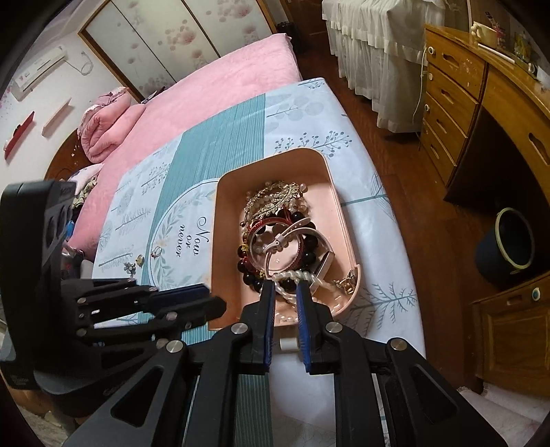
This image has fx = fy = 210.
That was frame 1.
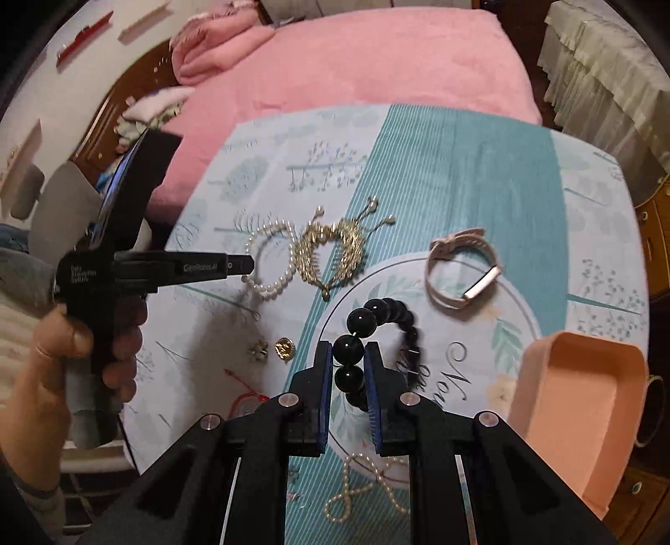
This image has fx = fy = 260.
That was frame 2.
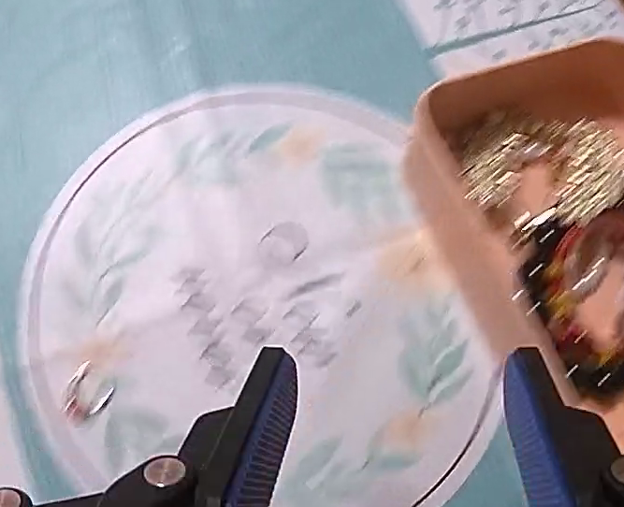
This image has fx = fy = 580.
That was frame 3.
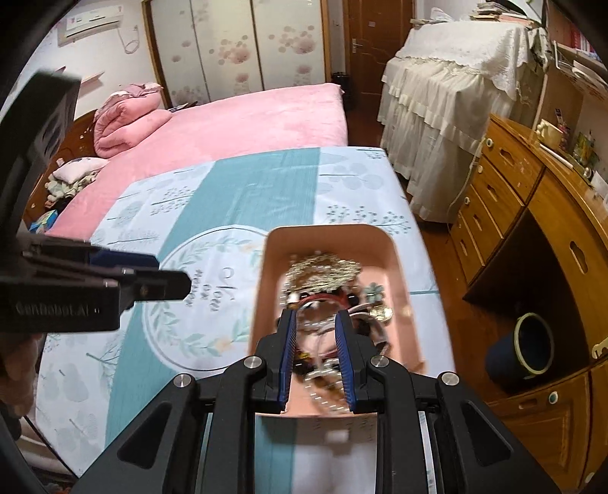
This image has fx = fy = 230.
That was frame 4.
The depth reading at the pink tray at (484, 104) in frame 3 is 23cm.
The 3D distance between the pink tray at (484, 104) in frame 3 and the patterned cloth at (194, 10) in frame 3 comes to 15cm.
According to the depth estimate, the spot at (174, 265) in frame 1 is 27cm from the camera.
